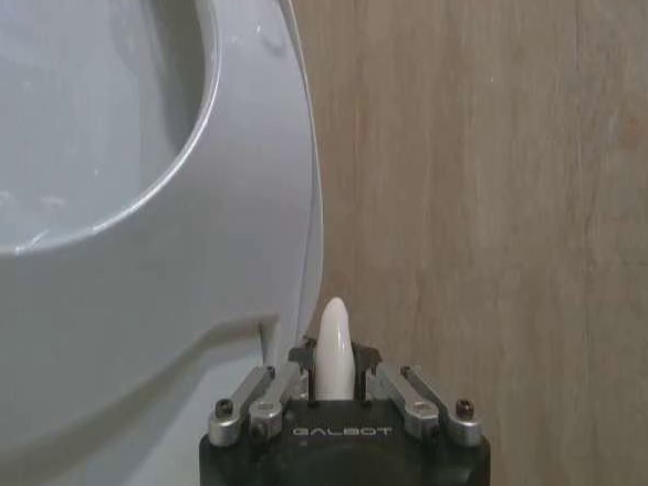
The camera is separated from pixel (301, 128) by 26.3 cm.
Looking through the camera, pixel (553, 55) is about 43.2 cm away.
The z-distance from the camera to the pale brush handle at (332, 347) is 18.3 cm.
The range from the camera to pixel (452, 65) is 49.8 cm.
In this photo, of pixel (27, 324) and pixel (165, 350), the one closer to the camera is pixel (27, 324).
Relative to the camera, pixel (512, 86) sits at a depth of 45.6 cm.
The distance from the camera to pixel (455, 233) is 49.0 cm.
